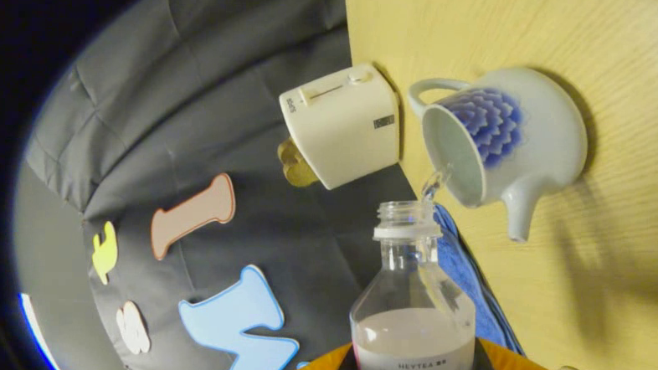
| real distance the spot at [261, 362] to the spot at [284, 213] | 41.9cm |
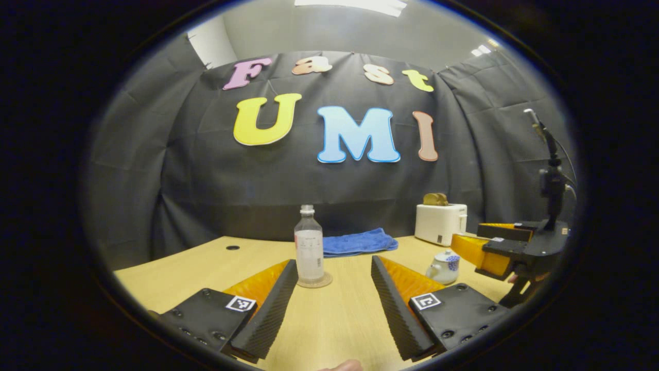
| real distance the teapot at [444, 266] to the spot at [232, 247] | 79.2cm |
